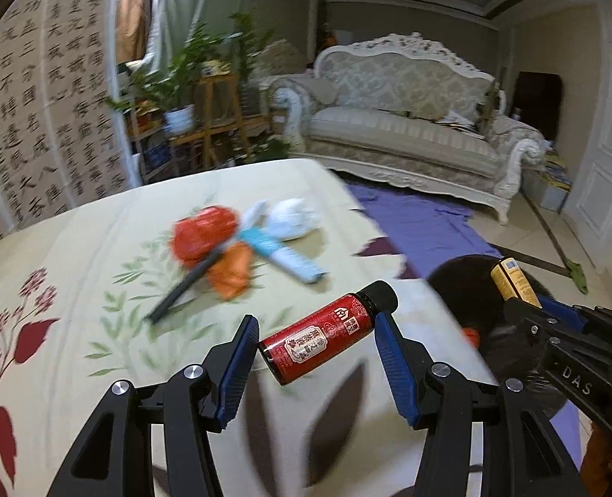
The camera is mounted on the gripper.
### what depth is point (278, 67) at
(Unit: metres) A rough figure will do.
2.83 metres

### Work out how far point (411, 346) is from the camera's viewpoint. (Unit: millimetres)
85 millimetres

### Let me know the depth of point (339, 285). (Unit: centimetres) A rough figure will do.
21 centimetres

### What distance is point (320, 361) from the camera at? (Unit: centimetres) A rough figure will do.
11 centimetres

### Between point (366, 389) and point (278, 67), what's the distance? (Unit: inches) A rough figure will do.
144 inches

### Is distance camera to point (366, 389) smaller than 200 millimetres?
yep

